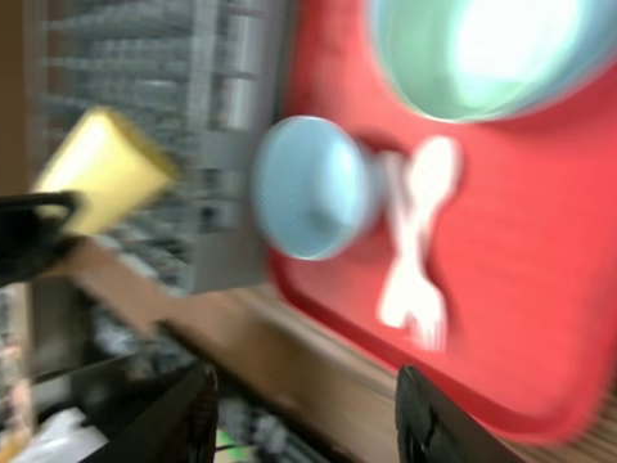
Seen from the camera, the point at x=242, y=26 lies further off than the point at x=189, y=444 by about 28 cm.
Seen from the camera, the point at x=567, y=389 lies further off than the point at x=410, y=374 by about 19 cm.
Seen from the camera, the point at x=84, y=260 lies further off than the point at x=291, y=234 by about 49 cm.
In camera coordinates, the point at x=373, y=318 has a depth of 37 cm.
